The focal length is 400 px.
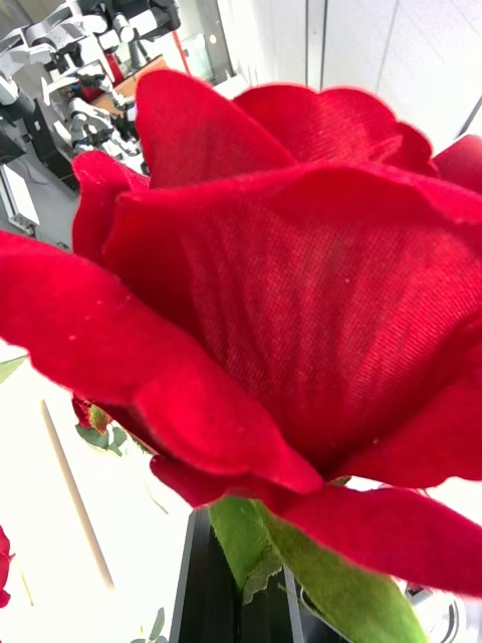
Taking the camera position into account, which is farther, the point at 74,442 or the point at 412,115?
the point at 412,115

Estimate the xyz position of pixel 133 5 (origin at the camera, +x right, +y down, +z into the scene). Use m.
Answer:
(-0.570, -1.708, 2.099)

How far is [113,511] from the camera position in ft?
1.972

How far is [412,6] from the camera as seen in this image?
8.534 ft

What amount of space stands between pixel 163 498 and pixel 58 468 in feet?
0.927

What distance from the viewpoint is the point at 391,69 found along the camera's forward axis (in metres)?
3.046

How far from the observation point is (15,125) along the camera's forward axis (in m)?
2.618

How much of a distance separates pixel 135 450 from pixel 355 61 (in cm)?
386.5

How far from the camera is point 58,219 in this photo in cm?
303.3

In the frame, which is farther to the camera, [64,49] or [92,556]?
[64,49]

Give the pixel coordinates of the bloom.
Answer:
[271, 301]

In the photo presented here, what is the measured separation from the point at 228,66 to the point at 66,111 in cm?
302.2

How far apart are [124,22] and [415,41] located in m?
1.964

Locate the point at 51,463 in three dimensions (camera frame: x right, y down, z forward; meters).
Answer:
(-0.253, 0.192, 0.528)

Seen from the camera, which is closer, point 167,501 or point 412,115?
point 167,501

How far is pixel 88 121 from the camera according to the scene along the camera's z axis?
139.77 inches

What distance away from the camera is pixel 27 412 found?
1.741 feet

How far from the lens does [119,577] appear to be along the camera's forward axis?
53.4 cm
